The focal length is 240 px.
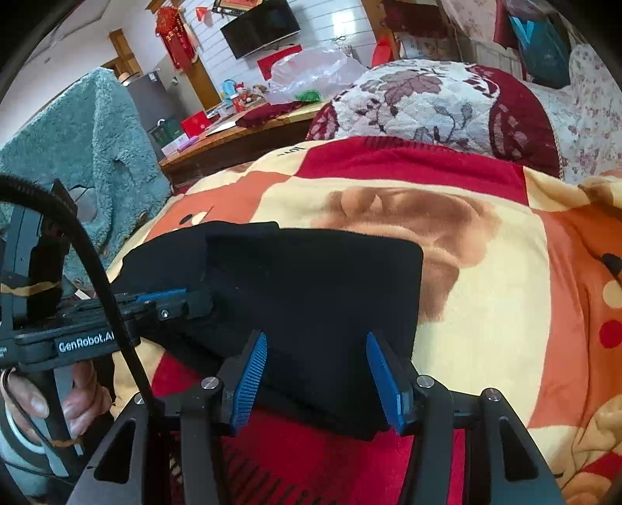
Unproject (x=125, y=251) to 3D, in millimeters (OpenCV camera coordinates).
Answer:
(-390, -51, 387)

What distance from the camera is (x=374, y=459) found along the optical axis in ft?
0.338

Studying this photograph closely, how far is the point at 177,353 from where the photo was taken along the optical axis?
0.181m

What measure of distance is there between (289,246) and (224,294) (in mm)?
66

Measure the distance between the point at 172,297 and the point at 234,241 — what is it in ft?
0.228

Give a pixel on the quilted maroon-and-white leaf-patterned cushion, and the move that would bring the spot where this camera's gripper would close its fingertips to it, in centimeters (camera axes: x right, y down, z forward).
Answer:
(428,101), offset (19.8, -33.7, 16.7)

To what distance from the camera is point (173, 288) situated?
21.4cm

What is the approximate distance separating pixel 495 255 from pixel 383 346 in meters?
0.140

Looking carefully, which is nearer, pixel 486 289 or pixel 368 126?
pixel 486 289

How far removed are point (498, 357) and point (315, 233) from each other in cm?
15.5

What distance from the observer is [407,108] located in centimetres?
31.9

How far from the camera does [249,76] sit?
164.8 cm

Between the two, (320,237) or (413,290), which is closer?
(413,290)

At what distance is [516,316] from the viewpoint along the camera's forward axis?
12.5 cm

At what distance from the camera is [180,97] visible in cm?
193.9

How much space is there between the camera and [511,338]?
0.383 feet

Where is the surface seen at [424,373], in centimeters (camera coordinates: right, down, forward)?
(6.8, 5.9, 12.6)

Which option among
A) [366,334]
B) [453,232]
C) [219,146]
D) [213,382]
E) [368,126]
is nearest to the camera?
[213,382]
